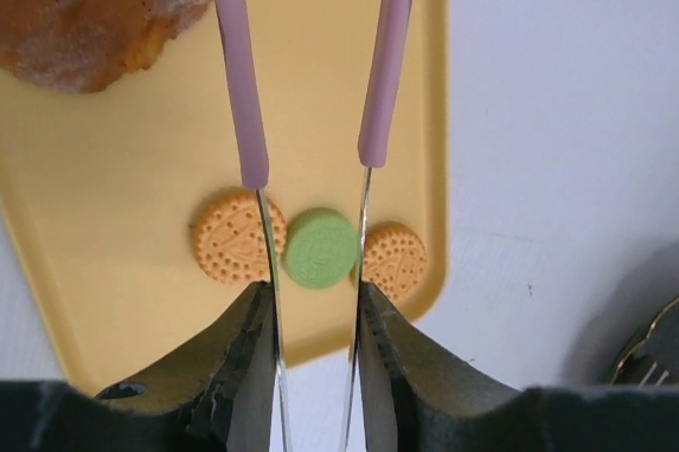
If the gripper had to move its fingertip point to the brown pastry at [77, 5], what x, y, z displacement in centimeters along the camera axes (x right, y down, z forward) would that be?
[-8.9, -10.1, 3.8]
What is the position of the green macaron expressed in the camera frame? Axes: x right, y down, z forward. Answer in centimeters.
[-0.1, 1.1, 28.3]
